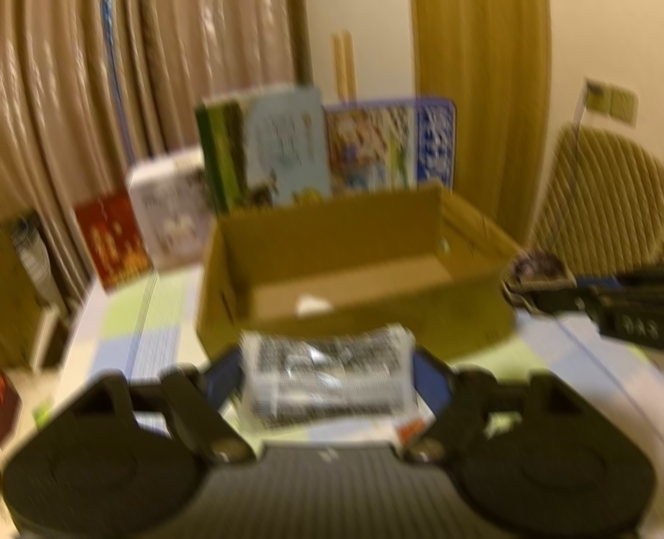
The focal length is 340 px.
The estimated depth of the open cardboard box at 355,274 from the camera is 51.8 cm.
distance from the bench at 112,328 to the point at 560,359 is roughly 64.8 cm
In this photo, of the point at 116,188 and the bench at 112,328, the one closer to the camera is the bench at 112,328.
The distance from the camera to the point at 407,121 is 58.6 cm.
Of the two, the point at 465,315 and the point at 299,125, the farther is the point at 299,125.
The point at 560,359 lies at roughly 34.7 cm from the camera.
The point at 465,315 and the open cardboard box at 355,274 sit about 22.3 cm from each other.
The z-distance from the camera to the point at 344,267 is 52.0 cm.
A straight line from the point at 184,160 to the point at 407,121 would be 41.0 cm long.
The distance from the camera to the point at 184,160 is 49.4 cm.
